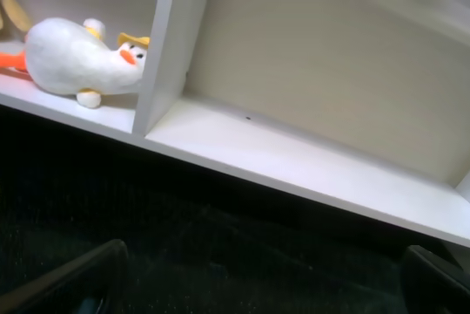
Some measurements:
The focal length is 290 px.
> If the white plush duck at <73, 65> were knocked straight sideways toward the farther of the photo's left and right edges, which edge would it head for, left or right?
right
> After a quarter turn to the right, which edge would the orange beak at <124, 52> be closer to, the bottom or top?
top
